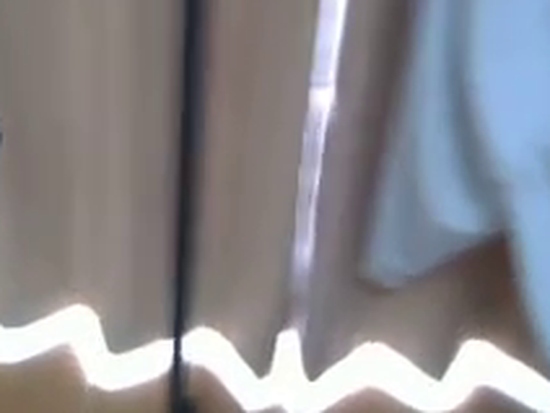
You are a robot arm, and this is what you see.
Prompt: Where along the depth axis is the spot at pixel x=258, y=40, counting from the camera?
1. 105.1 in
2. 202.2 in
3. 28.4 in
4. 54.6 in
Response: 3.

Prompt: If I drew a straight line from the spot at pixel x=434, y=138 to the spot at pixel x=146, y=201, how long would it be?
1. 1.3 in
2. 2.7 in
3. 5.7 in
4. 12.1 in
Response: 4.

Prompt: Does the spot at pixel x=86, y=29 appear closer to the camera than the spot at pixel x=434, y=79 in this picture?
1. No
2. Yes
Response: 1.

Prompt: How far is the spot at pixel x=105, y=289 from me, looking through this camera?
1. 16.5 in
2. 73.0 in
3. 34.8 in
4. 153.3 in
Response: 3.

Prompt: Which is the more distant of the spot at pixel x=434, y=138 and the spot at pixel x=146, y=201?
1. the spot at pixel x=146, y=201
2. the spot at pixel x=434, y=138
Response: 1.

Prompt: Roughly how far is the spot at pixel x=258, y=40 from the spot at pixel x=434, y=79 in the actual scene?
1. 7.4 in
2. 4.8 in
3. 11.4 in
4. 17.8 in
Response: 1.

